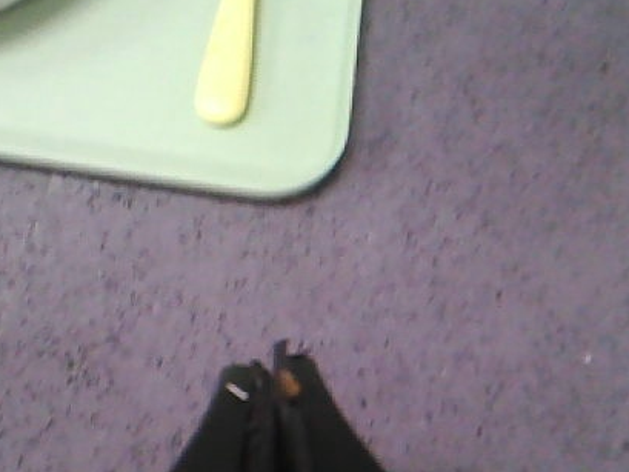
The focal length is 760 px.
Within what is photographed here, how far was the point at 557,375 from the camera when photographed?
0.947 ft

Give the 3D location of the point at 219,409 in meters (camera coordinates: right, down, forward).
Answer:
(-0.012, 0.022, 0.096)

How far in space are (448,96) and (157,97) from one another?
0.429ft

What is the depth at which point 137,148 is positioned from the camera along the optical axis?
313 millimetres

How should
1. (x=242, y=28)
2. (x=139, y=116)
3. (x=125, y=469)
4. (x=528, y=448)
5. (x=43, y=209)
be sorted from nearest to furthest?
(x=125, y=469)
(x=528, y=448)
(x=43, y=209)
(x=139, y=116)
(x=242, y=28)

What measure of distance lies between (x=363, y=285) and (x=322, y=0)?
0.491 feet

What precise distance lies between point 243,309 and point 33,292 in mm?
80

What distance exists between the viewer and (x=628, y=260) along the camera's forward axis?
1.036 ft

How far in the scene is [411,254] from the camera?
0.306 metres

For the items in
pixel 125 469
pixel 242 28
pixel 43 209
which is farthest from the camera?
pixel 242 28

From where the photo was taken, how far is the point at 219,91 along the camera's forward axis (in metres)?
0.329

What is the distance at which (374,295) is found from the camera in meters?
0.295

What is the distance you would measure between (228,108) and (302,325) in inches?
4.02

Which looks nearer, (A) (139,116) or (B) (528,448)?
(B) (528,448)

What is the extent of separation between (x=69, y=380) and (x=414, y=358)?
12.5 cm

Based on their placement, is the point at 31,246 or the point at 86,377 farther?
the point at 31,246

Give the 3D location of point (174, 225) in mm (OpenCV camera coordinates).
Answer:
(-56, -4, 300)

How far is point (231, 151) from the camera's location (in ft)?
1.041

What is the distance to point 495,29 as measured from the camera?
0.370 meters

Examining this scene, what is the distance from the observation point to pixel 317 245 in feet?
0.994

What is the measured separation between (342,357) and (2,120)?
17.3cm

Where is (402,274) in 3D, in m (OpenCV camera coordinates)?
(0.034, 0.015, 0.301)

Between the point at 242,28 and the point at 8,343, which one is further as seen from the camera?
the point at 242,28
